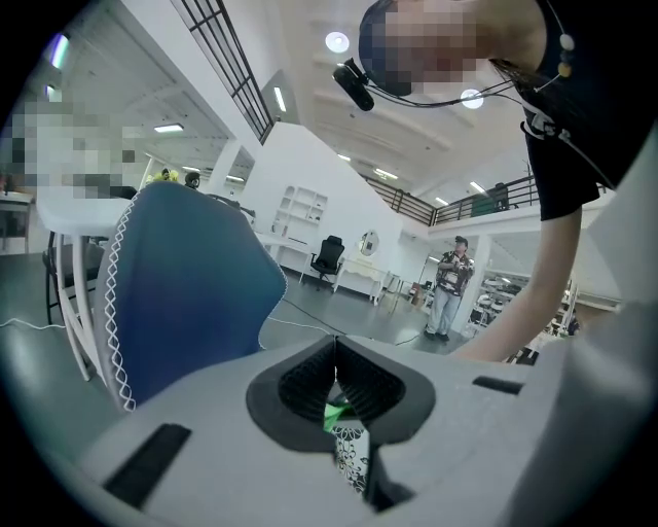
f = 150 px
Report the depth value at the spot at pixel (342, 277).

The distance from the camera to the spot at pixel (342, 277) is 348.5 cm.

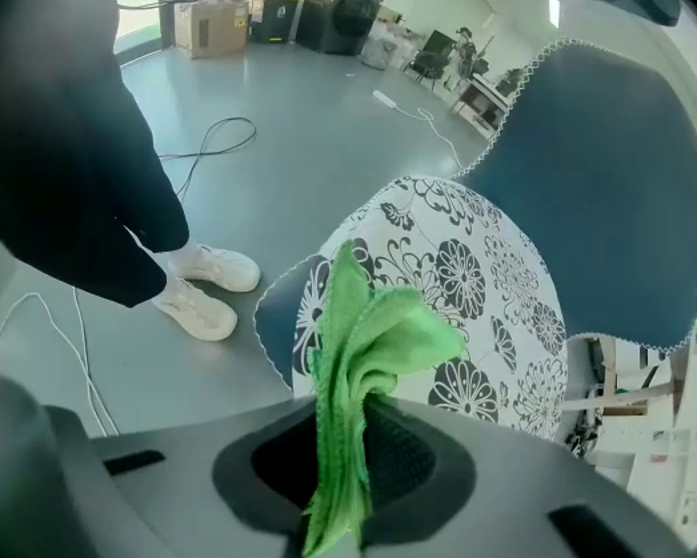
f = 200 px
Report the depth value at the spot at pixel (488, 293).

The distance from the camera to the spot at pixel (488, 293) is 19.9 cm.

